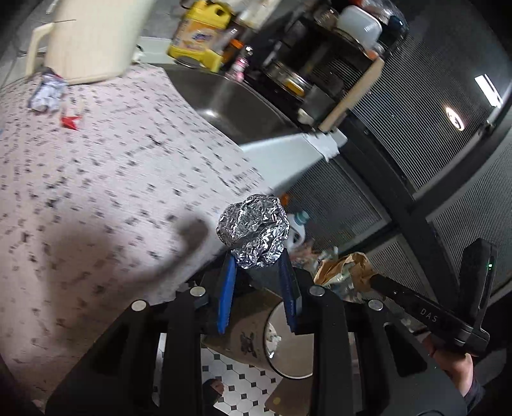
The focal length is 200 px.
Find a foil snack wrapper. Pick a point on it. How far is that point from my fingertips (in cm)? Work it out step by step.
Where the fingertips would meet: at (255, 256), depth ≈ 13.1 cm
Foil snack wrapper: at (253, 227), depth ≈ 11.2 cm
Forward = object depth - fingertip depth = 11.2 - 13.1 = -1.9 cm
Right of the fingertips ≈ -0.1 cm
Down from the fingertips ≈ -2.2 cm
Straight-line distance = √(forward² + right² + down²) = √((-1.9)² + (-0.1)² + (-2.2)²) = 2.9 cm
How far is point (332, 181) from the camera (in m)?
0.811
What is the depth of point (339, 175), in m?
0.783
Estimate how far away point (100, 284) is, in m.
0.112
